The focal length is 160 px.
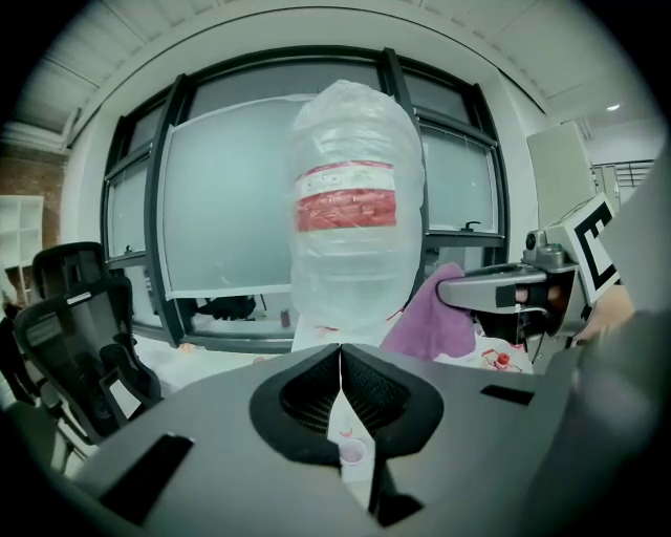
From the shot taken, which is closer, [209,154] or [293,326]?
[209,154]

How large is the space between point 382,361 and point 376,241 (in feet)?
0.587

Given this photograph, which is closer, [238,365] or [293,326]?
[238,365]

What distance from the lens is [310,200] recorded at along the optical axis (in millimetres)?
234

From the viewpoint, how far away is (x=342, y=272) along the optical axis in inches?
9.24

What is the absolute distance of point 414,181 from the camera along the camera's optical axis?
0.784 ft

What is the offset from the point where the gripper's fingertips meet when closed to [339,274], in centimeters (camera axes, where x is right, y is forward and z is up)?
(-0.3, 12.6, 4.3)

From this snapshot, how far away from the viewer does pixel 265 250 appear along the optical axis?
84.4 cm

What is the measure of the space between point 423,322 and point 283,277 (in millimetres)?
821

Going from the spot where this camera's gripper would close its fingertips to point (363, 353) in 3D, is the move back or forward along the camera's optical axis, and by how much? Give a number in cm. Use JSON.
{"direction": "back", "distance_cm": 2.7}

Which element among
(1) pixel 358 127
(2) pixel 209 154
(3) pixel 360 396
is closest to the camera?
(3) pixel 360 396

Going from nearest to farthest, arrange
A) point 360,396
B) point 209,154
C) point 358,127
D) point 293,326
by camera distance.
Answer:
point 360,396
point 358,127
point 209,154
point 293,326

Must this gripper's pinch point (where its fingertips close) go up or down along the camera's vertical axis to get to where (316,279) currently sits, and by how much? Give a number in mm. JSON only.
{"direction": "up", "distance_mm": 34}

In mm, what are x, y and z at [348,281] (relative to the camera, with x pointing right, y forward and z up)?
(19, 236, -21)

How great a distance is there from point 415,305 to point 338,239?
0.135 metres

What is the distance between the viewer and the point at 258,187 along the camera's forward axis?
778mm

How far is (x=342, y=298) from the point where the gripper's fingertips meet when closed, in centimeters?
13.4

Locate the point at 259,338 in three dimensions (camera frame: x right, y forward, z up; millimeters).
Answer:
(-517, 959, -478)

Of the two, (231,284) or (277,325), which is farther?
(277,325)

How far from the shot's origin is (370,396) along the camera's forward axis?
0.220 ft

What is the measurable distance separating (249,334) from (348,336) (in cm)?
101.0

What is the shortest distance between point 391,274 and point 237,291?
931 millimetres

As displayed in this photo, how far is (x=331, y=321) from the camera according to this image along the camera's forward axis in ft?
0.858

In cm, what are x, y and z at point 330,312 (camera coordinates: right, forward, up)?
(-0.9, 25.3, -7.3)

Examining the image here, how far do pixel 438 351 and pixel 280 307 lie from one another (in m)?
1.208

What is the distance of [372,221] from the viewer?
0.218 meters

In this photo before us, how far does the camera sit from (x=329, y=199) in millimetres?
220
